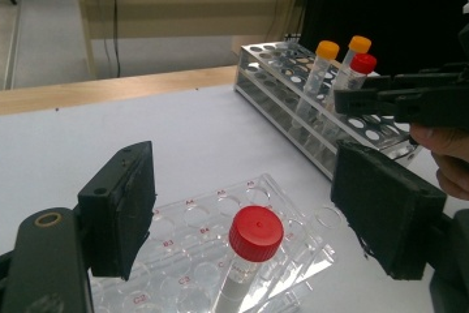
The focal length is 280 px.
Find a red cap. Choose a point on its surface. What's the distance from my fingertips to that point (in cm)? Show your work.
Where the fingertips would meet: at (240, 172), depth ~ 11.2 cm
Red cap: at (255, 235), depth ~ 10.9 cm
Ahead = object depth - fingertip depth = 10.9 - 11.2 = -0.3 cm
Right of the fingertips ~ 0.6 cm
Down from the fingertips ~ 2.4 cm
Total distance = sqrt(ahead**2 + right**2 + down**2) = sqrt((-0.3)**2 + 0.6**2 + 2.4**2) = 2.5 cm
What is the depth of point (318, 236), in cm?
17.9
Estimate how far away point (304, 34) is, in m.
1.484
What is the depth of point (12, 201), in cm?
25.1
